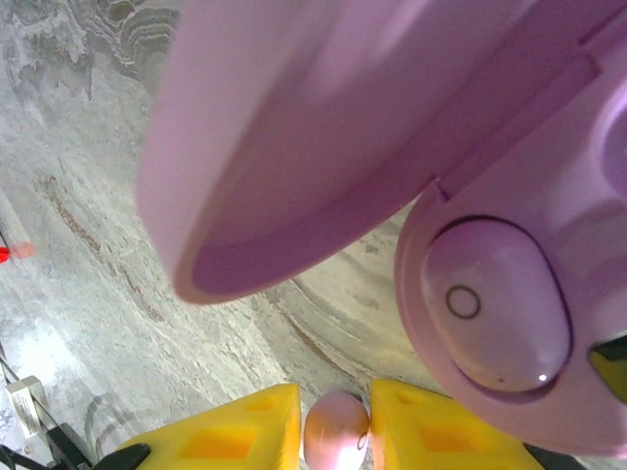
[request] Relative to the pink charging case at (559, 358), is the gripper on the left side?
[reply] Yep.
[request] Tell me if the fingertips are on the left or right side of the earbud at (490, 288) as seen in the image.
[reply] Left.
[request] Down or up — which way should the gripper shift in the frame to approach the earbud?
[reply] Up.
[request] In which vertical direction within the image would the gripper move away from the pink charging case at (559, 358)?
[reply] Down.
